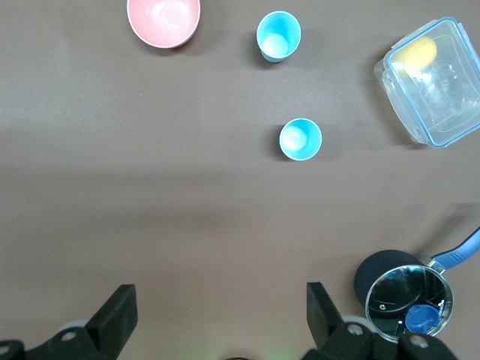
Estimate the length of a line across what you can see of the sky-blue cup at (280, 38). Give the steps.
Real span ~ 8.0 cm
Endpoints: (268, 14), (289, 55)
Span in the image = sqrt((289 - 268)**2 + (55 - 14)**2) = 46 px
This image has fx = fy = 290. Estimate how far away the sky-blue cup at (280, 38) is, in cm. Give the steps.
Depth = focal length * real span / span in the image = 290 * 8.0 / 46 = 50.4 cm
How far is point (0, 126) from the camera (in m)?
0.624
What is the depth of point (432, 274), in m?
0.554
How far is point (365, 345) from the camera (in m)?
0.096
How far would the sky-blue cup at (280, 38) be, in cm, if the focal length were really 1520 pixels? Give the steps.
Depth = focal length * real span / span in the image = 1520 * 8.0 / 46 = 264.3 cm
